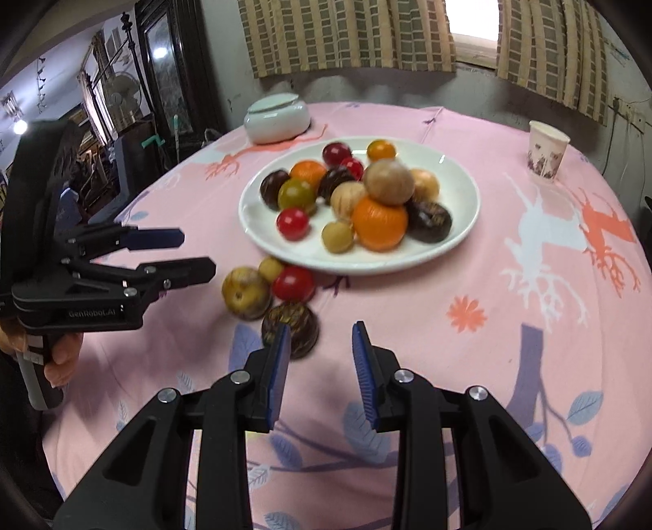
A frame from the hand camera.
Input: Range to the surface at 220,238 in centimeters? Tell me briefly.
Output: Around 27.2 centimetres.
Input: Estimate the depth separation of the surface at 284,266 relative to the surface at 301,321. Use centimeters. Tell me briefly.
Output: I'd say 3.9 centimetres.
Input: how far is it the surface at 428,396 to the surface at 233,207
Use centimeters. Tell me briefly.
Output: Roughly 30.9 centimetres.
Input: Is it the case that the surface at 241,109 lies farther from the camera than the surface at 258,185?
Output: Yes.
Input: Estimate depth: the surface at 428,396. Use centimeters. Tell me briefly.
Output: 6.5 centimetres from the camera.
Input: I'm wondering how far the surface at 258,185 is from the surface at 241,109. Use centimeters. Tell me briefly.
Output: 132.3 centimetres
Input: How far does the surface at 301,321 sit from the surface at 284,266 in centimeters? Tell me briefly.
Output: Best guess: 5.7 centimetres.
